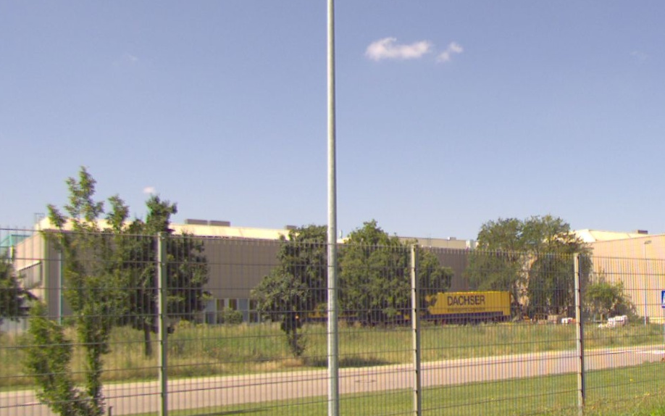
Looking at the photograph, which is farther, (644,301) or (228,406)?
(228,406)

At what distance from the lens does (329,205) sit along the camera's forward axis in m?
9.98

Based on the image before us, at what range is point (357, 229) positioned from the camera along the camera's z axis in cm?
6196

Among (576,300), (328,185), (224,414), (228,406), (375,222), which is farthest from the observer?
(375,222)

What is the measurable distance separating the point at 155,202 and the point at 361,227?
95.9 ft

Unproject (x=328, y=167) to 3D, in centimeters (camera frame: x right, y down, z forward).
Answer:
(-2, -52, 1011)

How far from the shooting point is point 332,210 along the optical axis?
33.0ft

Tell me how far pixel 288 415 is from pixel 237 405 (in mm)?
3959

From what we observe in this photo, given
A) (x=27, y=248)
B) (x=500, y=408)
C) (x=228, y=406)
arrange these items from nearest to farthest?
(x=27, y=248) → (x=500, y=408) → (x=228, y=406)

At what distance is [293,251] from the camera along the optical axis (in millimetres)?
30890

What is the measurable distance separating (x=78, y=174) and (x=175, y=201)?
2029 centimetres

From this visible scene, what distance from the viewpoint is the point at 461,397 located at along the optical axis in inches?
638

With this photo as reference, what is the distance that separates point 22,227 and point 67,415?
913 centimetres

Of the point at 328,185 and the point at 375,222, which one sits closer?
the point at 328,185

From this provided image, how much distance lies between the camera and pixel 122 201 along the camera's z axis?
48.1 feet

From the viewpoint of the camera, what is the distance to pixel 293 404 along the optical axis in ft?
53.3

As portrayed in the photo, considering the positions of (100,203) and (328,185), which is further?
(100,203)

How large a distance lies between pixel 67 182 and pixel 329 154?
21.8 ft

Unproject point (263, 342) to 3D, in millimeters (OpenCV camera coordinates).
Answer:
(-3602, 6979, 39509)

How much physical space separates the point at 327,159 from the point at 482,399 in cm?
795

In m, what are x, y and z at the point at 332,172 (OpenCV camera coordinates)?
(0.04, -0.46, 10.14)

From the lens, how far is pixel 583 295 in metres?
8.47

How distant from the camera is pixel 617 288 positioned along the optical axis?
876 centimetres
